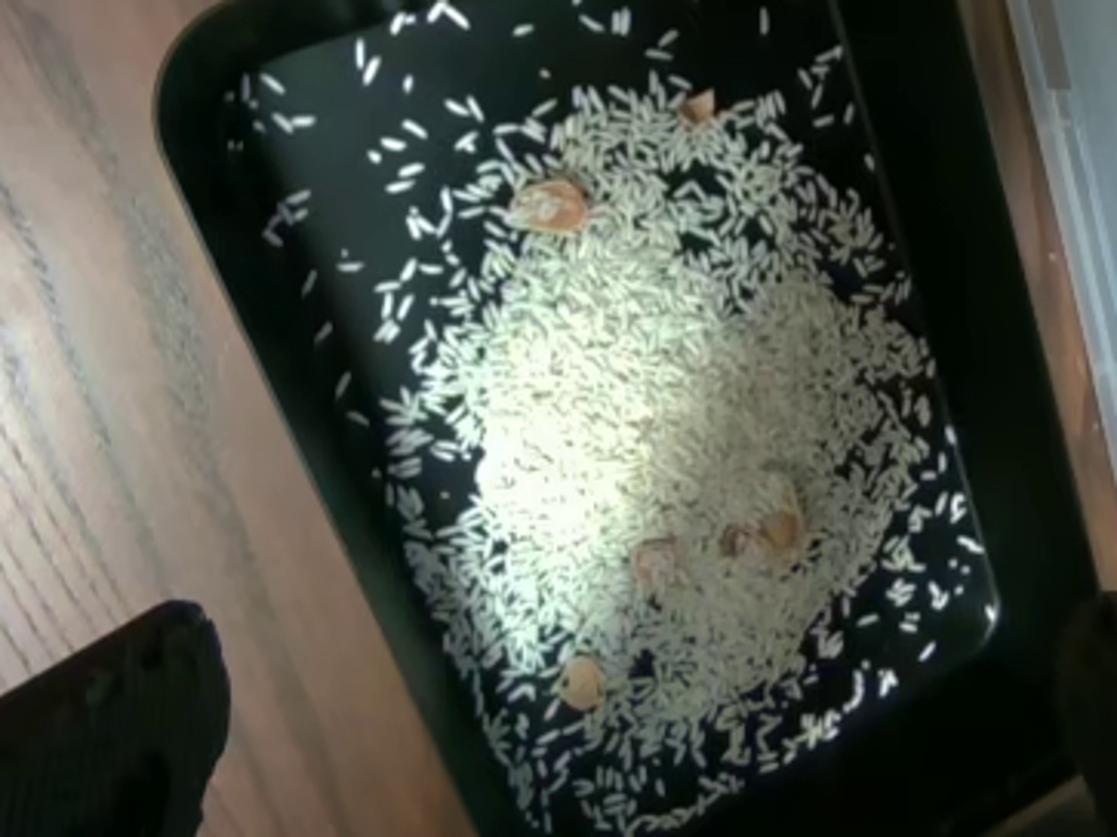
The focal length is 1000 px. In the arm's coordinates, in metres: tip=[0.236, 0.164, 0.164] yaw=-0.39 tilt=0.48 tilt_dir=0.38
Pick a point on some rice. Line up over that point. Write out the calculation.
Rice: pixel (660, 420)
Where the gripper would land: (397, 344)
Offset right in the picture ≈ 0.072 m
Offset up in the picture ≈ -0.025 m
Picture right, in the arm's axes = (cos(yaw), sin(yaw)) = (cos(-0.39), sin(-0.39)) = (0.925, -0.380)
Picture up, in the arm's axes = (-sin(yaw), cos(yaw)) = (0.380, 0.925)
Move = offset right * picture right + offset up * picture up = 0.072 * (0.925, -0.380) + (-0.025) * (0.380, 0.925) = (0.057, -0.050) m
Target = tip + move = (0.236, 0.164) + (0.057, -0.050) = (0.293, 0.114) m
Distance to move = sqrt(0.057^2 + (-0.050)^2) = 0.076 m
Lined up already (within 0.02 m)? 0.076 >= 0.02, so no
